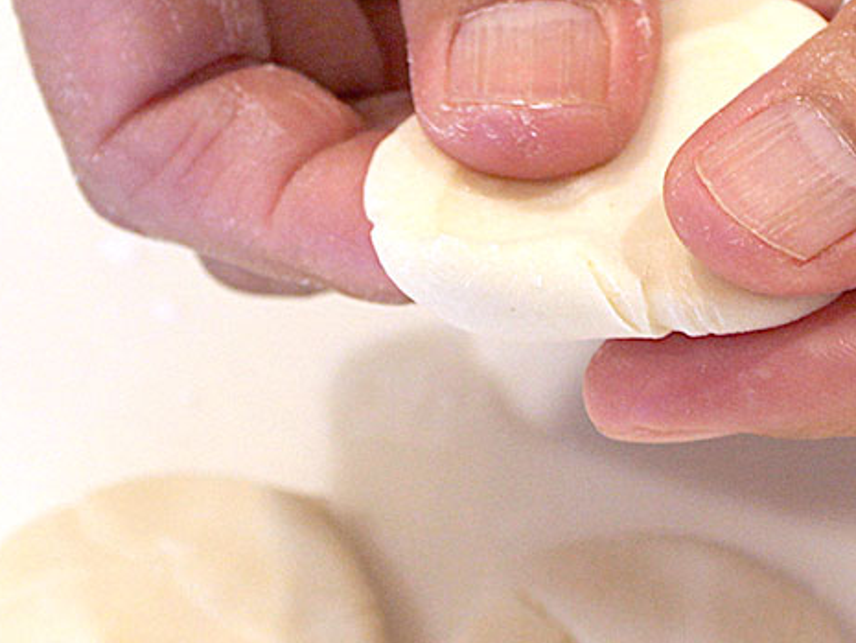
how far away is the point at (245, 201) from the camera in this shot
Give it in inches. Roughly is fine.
11in

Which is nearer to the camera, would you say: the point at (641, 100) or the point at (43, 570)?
the point at (641, 100)

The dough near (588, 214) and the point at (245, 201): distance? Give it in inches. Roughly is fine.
2in

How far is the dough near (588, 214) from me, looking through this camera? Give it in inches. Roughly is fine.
9in

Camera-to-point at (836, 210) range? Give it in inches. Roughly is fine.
9in

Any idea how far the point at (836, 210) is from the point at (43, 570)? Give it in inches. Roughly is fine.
5in

